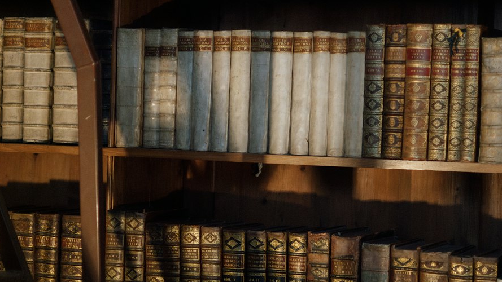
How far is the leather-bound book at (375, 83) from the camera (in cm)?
205.5
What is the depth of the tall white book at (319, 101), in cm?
210.2
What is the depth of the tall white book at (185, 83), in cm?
218.9
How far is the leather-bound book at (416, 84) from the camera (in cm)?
202.0
